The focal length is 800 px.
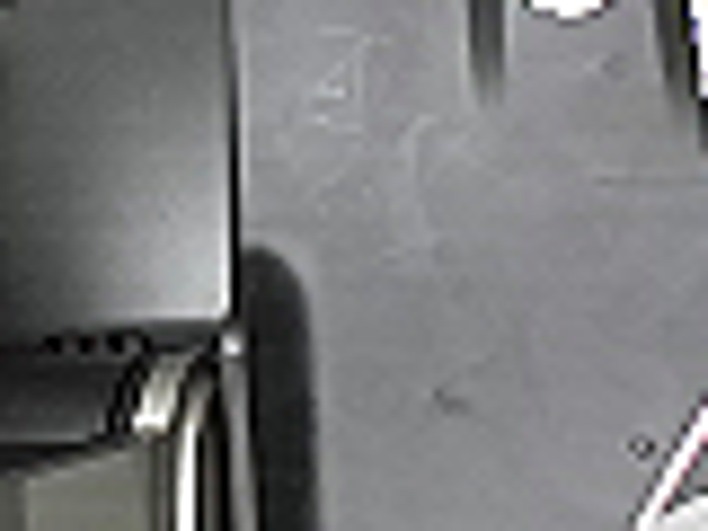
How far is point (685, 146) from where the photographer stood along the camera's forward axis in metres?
0.390

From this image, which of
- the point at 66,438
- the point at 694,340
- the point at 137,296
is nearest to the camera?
the point at 66,438

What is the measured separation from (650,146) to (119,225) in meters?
0.283

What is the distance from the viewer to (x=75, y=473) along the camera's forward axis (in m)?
0.273

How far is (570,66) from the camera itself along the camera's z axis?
40.0 centimetres

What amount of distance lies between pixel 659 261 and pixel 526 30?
0.124 meters

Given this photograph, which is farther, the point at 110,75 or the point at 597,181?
the point at 110,75

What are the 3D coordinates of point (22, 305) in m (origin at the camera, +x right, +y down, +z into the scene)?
(-0.201, 0.025, 0.462)

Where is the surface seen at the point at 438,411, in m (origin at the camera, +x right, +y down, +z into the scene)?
(0.038, 0.069, 0.390)

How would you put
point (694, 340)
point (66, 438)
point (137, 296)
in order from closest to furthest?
1. point (66, 438)
2. point (694, 340)
3. point (137, 296)

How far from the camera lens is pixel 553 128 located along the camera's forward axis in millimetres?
399

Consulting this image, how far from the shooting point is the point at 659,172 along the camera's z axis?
0.390m

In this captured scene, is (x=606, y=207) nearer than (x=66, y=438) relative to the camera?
No

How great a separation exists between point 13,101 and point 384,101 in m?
0.251

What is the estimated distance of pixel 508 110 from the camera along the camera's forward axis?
40.3cm

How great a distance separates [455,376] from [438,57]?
0.515ft

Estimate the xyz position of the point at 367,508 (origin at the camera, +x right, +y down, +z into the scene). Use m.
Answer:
(0.005, 0.115, 0.387)

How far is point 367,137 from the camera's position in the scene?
1.348 feet

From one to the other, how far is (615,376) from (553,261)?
5.7 centimetres

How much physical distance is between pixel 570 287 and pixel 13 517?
0.264 meters

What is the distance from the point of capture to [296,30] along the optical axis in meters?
0.425

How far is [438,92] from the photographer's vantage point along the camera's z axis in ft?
1.341

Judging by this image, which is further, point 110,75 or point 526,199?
point 110,75
